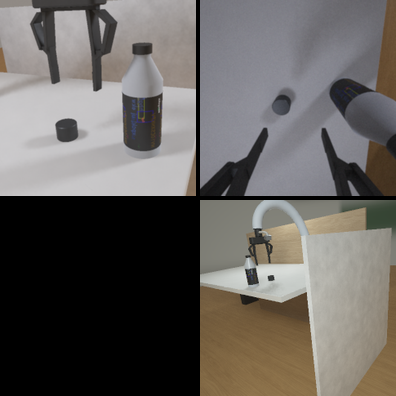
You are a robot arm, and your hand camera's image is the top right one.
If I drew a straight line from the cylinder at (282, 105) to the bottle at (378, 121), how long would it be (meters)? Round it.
0.18
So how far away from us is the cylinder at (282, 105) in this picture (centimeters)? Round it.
24
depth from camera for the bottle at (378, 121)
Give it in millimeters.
114
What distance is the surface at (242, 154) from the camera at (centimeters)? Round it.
35
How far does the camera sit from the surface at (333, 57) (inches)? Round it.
9
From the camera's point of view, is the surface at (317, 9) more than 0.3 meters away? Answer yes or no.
No.
